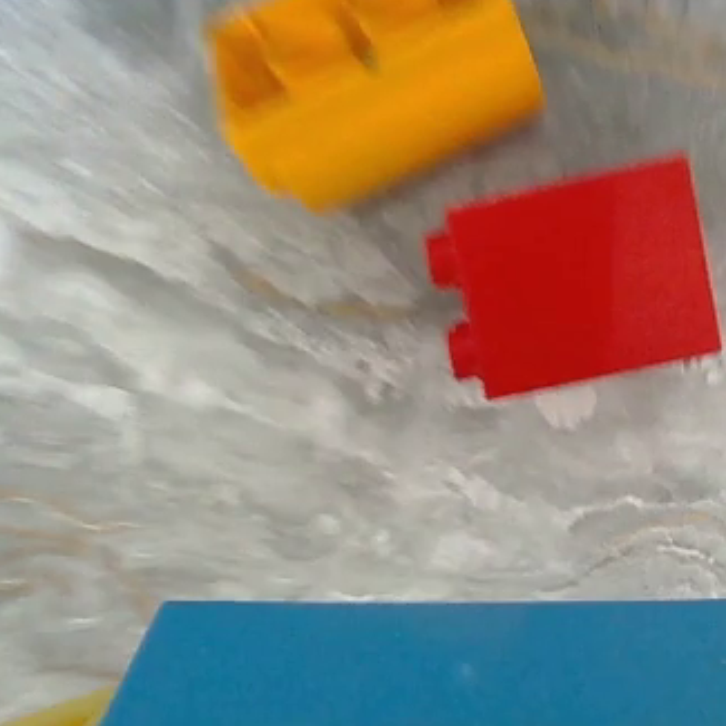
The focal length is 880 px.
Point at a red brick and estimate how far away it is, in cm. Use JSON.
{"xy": [581, 275], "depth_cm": 13.6}
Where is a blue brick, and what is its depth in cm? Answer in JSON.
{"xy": [472, 698], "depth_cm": 7.2}
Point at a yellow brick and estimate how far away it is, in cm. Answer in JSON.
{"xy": [376, 59], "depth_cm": 13.1}
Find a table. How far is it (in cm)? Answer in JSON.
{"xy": [5, 421], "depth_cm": 18.0}
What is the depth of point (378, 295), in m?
0.170
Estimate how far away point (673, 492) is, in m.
0.172
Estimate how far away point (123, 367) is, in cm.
17.6
